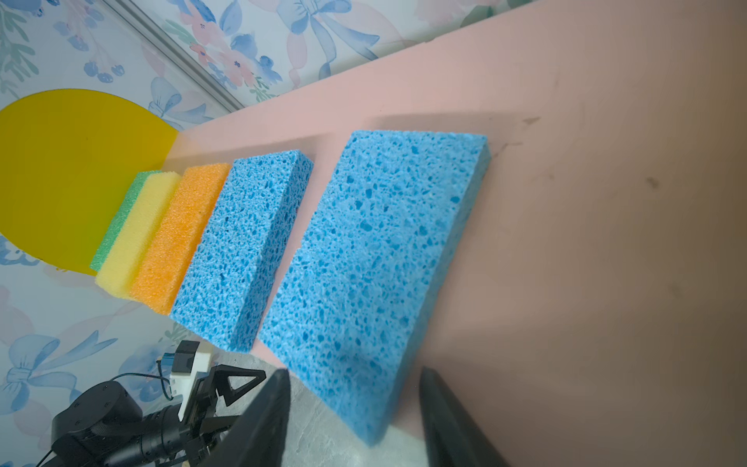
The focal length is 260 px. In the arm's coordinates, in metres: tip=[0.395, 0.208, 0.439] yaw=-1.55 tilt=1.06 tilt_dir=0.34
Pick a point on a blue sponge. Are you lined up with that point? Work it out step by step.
Blue sponge: at (346, 320)
Where the gripper would land if lowered straight down: (354, 383)
Offset right in the picture ≈ -0.003 m
Offset up in the picture ≈ 0.021 m
Picture right, in the arm's axes = (cos(yaw), sin(yaw)) = (cos(-1.55), sin(-1.55)) = (0.021, -1.000)
Picture up, in the arm's axes = (-sin(yaw), cos(yaw)) = (1.000, 0.021)
Move = offset right × picture right + offset up × picture up = -0.003 × (0.021, -1.000) + 0.021 × (1.000, 0.021) = (0.021, 0.003) m
Target = tip + move = (0.395, 0.208) + (0.021, 0.003) = (0.416, 0.211) m
Distance to move = √(0.021² + 0.003²) = 0.021 m
Lined up (within 0.02 m)? 0.021 ≥ 0.02, so no
